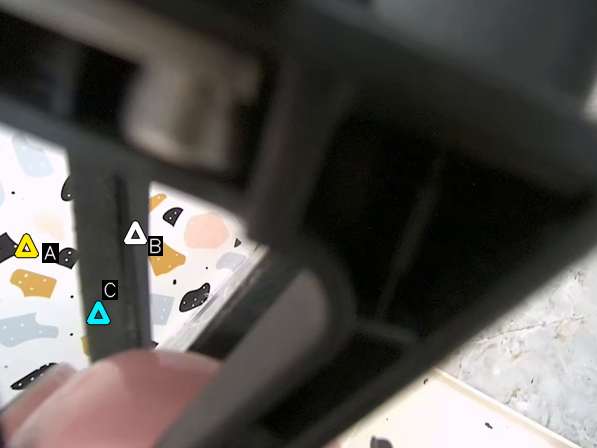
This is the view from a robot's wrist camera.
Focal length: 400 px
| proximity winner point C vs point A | point C |
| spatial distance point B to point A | 0.462m |
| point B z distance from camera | 0.081m |
